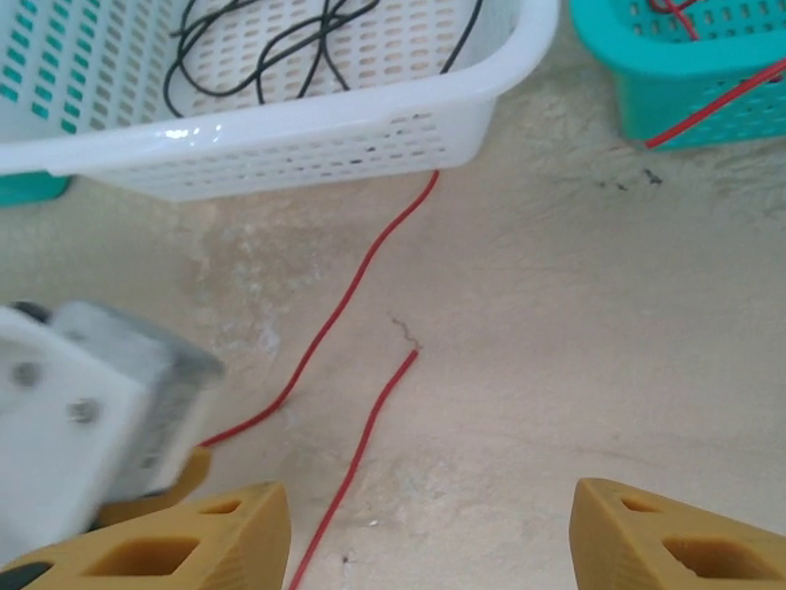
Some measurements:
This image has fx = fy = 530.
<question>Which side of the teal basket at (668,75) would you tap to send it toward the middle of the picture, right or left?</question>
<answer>right</answer>
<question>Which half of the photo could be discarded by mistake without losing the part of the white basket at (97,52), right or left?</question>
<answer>right</answer>
